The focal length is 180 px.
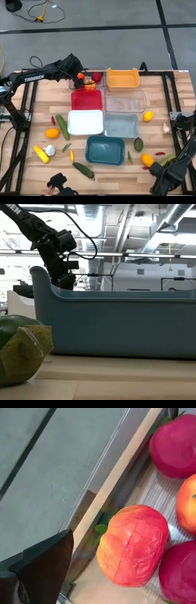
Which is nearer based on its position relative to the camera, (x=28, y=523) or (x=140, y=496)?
(x=140, y=496)

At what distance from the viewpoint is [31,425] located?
162.7 centimetres

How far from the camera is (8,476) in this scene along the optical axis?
158.5 cm

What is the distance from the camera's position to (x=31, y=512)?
4.602ft

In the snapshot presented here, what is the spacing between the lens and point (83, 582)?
0.232m

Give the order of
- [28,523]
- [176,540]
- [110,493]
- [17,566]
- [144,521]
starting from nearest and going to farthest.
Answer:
[17,566] → [144,521] → [176,540] → [110,493] → [28,523]

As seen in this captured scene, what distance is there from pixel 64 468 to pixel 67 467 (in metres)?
0.023

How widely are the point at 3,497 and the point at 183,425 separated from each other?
163.7cm

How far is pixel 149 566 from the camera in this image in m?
0.145

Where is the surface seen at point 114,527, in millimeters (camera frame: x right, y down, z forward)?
(15, 19, 156)

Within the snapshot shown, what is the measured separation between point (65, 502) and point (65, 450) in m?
0.419

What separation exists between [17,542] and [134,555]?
4.638 ft

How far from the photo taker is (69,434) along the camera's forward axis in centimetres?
143.5

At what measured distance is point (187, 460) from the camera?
0.166 m

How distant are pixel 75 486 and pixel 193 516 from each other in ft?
3.898

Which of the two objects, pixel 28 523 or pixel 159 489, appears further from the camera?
pixel 28 523

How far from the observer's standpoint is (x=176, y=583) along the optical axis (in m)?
0.134

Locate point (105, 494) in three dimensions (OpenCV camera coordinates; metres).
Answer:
(0.011, -0.014, 0.224)

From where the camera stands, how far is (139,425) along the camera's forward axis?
0.711 ft

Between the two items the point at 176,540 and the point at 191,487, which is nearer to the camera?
the point at 191,487

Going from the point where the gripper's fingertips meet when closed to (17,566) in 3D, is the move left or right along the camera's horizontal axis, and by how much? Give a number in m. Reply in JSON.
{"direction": "left", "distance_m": 0.052}

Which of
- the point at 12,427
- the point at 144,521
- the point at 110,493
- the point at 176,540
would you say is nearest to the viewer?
the point at 144,521

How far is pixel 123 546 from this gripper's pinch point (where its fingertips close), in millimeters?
42

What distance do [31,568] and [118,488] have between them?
16.8cm

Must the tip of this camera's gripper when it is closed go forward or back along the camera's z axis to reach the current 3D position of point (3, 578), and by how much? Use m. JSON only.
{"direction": "back", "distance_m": 0.050}

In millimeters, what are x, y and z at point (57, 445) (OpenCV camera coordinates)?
(-316, -478, 1455)

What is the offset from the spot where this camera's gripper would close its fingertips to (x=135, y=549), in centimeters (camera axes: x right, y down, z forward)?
(0.8, 1.6, 3.7)
